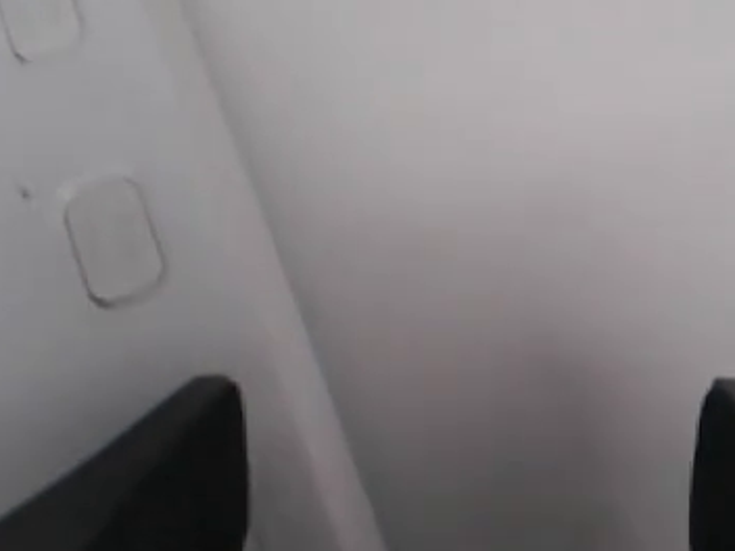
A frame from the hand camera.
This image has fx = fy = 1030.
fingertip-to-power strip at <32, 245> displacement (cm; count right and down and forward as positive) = (-6.2, -1.8, +3.8)
